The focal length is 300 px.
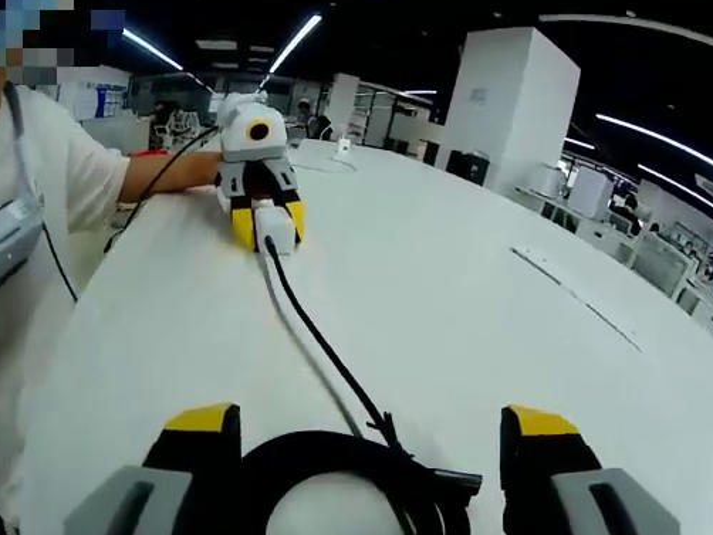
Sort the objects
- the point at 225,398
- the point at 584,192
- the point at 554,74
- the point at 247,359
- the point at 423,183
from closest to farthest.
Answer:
the point at 225,398 < the point at 247,359 < the point at 423,183 < the point at 584,192 < the point at 554,74

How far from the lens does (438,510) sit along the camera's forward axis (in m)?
0.093

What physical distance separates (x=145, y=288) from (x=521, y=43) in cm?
359.3

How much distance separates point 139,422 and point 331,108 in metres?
6.876

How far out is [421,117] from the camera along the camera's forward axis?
580.0 centimetres

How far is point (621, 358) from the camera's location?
0.229m

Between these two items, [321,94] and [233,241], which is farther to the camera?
[321,94]

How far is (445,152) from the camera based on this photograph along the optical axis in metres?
3.344

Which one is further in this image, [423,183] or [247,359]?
[423,183]

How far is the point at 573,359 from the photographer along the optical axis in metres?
0.218

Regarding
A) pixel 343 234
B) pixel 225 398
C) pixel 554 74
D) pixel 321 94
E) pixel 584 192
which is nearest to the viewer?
pixel 225 398

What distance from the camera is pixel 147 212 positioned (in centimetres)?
34.1

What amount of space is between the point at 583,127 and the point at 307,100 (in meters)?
5.691

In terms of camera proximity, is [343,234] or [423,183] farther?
[423,183]

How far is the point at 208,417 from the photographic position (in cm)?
8.5

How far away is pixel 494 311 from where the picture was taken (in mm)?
275

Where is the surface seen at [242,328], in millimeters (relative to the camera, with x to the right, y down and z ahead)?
(-78, 41, 190)

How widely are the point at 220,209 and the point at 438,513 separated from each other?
0.414 m

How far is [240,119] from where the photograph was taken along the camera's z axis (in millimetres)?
294

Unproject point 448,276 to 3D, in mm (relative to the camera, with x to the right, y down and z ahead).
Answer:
(103, 9, 327)

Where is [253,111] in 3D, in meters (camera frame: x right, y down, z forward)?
(-0.121, -0.182, 0.300)

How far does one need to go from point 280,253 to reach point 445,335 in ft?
0.567

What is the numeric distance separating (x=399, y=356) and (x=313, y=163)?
0.766 m
